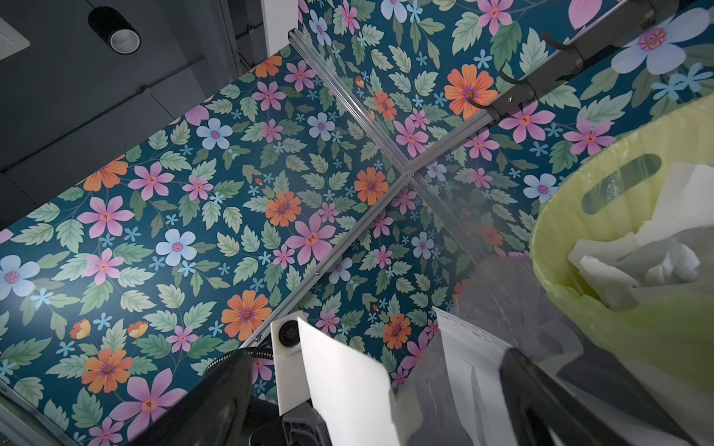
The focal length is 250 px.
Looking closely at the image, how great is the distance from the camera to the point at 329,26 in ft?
2.22

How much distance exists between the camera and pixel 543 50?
1.290ft

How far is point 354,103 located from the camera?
0.81 meters

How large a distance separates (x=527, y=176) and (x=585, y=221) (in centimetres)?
31.7

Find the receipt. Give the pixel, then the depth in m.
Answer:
(347, 381), 0.115 m

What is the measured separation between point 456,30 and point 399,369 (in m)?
0.84

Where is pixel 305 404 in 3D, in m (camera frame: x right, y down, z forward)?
(-0.044, 0.145, 0.222)

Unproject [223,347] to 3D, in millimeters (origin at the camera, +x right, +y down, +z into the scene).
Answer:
(-341, 298, 677)

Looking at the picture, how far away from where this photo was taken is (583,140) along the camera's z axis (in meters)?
0.45

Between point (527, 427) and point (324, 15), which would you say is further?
point (324, 15)

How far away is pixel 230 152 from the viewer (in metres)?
0.74

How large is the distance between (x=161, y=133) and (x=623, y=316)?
919 mm

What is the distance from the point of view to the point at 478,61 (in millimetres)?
474

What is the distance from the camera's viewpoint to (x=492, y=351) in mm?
294

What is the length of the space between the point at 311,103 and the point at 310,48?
151mm

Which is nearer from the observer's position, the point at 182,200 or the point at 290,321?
the point at 290,321

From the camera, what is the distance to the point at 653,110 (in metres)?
0.35

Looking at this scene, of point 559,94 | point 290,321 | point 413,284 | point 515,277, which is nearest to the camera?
point 290,321
